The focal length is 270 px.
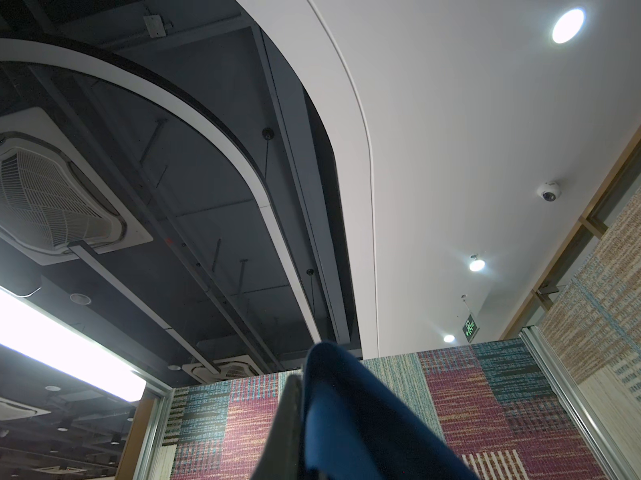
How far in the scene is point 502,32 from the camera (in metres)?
1.26

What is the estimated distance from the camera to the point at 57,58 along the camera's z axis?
44.71 inches

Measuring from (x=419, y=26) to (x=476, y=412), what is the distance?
137.4cm

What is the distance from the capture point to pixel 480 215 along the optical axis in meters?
2.02

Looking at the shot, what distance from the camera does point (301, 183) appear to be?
2252 millimetres

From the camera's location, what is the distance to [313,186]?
2.28 meters

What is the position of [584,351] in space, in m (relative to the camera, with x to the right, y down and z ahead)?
(0.546, 0.216, 0.593)

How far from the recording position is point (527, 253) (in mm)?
2374

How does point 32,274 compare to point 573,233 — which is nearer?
point 32,274

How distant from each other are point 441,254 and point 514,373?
167.4 cm

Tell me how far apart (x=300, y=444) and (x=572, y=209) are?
2.74 m

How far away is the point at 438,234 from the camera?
2115 mm

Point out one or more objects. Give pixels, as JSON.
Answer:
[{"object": "jacket", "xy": [363, 415]}]

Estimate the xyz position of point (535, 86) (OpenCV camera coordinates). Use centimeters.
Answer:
(109.4, -73.7, 143.6)

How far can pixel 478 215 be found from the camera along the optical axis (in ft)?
6.63

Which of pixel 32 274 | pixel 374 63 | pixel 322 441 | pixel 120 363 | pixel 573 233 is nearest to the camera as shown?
pixel 322 441

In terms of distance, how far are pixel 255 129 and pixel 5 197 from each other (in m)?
1.72
